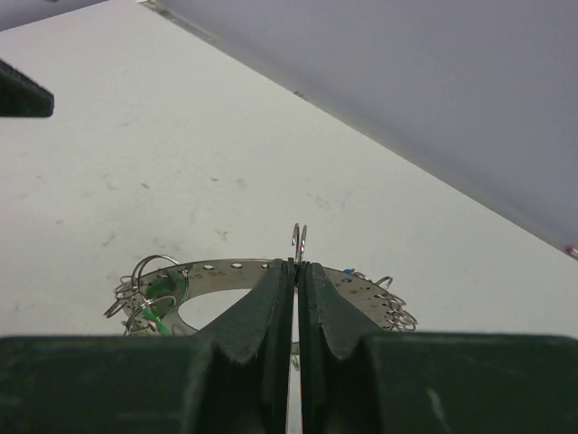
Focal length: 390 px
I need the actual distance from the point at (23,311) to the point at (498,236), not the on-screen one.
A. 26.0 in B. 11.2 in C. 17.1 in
A
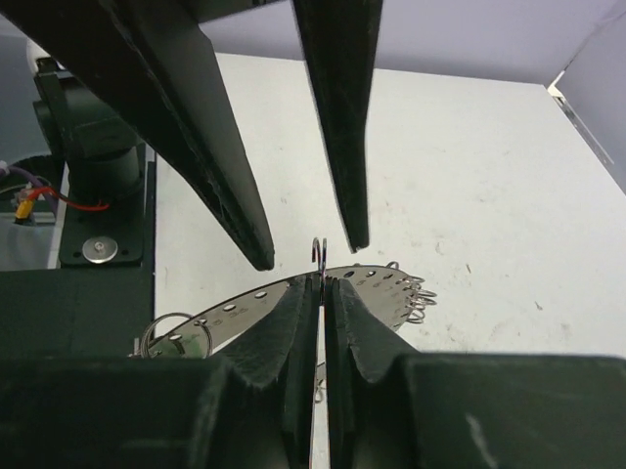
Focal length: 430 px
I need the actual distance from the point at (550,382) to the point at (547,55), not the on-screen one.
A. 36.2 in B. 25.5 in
A
